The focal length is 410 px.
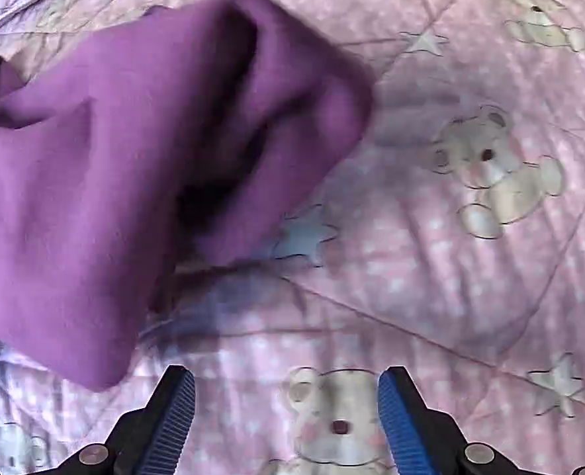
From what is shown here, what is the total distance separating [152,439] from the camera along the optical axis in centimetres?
7.7

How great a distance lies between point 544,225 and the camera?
5.84 inches

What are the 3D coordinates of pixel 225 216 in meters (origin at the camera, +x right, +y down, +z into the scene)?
(-0.022, -0.007, 0.135)

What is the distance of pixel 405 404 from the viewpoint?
0.300 ft

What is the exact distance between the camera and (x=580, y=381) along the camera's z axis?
0.405ft

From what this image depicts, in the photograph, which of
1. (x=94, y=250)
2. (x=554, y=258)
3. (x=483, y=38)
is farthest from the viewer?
(x=483, y=38)

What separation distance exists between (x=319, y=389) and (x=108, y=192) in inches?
3.96

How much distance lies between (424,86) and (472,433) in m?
0.155

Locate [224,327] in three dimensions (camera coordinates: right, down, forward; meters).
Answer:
(-0.027, 0.036, 0.158)

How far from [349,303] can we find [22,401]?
0.560ft

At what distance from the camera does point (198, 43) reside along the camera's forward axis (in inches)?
4.18

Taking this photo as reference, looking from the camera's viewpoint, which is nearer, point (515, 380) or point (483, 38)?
point (515, 380)

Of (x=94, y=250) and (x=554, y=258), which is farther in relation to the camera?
(x=554, y=258)

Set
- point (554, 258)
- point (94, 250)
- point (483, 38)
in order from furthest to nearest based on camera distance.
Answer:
point (483, 38), point (554, 258), point (94, 250)

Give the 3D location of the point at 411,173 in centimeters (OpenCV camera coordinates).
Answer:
(5.0, -2.8, 16.6)

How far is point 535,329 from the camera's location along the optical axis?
0.135 metres

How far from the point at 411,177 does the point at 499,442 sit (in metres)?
0.113

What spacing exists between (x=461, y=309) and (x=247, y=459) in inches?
3.95

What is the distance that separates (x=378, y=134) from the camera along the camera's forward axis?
6.92 inches

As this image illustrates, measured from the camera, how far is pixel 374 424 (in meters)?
0.135

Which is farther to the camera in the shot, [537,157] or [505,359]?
[537,157]

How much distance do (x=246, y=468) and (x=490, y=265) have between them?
0.124 m

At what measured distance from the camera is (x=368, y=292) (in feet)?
0.500
